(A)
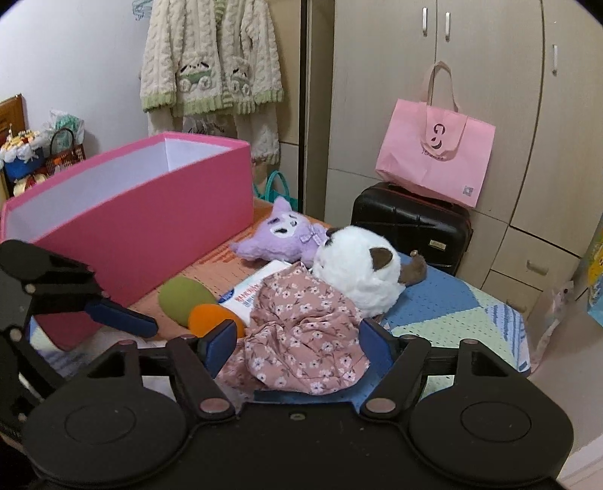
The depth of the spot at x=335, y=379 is 140mm.
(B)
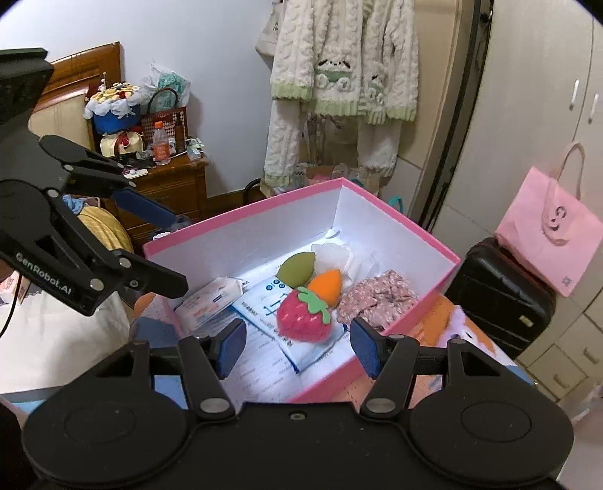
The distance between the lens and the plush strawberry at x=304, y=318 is 269mm.
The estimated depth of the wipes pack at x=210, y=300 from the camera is 299mm.
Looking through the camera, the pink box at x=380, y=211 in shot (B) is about 352mm away.
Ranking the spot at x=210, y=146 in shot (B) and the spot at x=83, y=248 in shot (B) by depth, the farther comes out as the spot at x=210, y=146 in shot (B).
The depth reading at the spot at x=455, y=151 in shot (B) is 828mm.
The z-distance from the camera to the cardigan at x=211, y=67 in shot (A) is 760mm.
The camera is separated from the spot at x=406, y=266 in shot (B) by 347mm.
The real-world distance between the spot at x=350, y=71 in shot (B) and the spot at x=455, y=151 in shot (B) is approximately 458mm.
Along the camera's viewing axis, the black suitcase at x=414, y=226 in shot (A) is 702mm out.
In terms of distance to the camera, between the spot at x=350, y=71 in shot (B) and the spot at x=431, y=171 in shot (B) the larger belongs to the spot at x=431, y=171 in shot (B).
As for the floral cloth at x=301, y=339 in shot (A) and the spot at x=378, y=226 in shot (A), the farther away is the spot at x=378, y=226 in shot (A).
